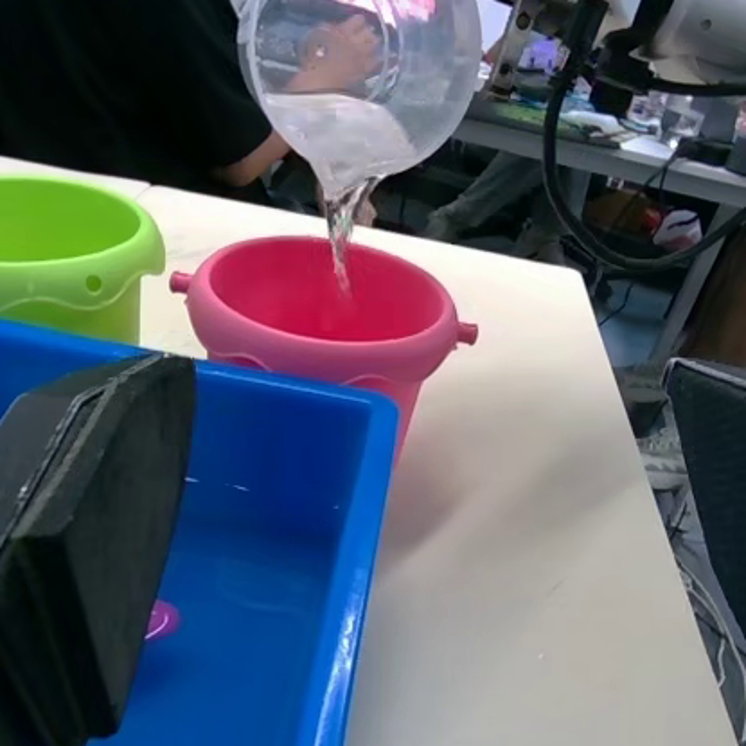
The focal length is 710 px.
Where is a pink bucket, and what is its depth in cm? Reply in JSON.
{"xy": [268, 304], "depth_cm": 34.3}
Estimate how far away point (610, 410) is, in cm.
44.0
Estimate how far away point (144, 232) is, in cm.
31.9
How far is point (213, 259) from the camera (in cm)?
31.2
